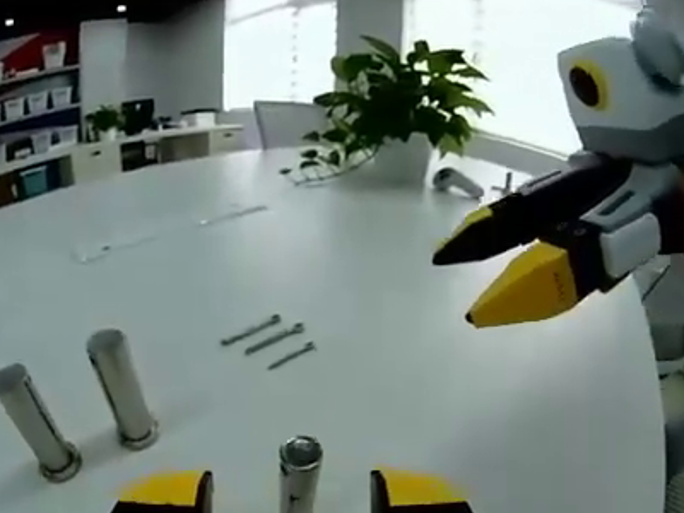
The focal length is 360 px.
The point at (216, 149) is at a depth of 3.04 meters.
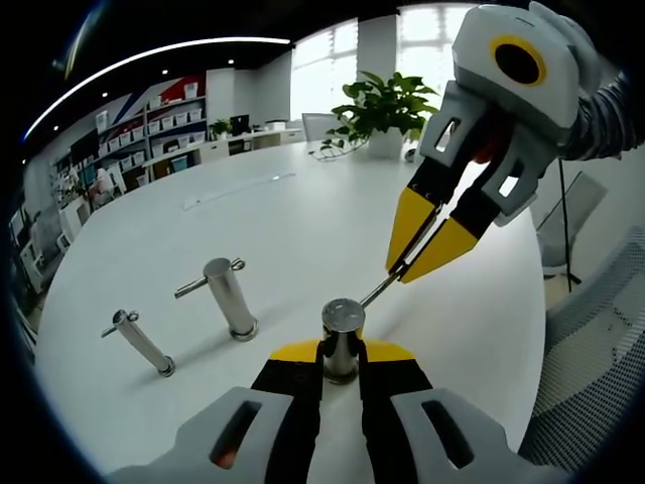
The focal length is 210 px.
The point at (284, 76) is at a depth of 3.30 meters.
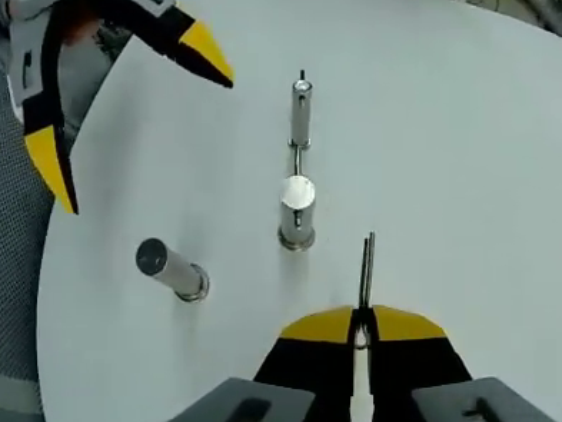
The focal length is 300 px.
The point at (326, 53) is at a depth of 0.30 meters.
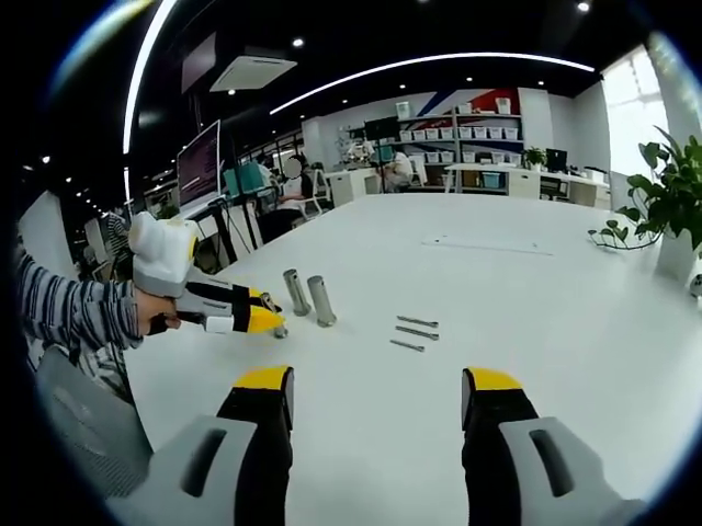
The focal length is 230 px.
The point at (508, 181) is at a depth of 2.25 meters.
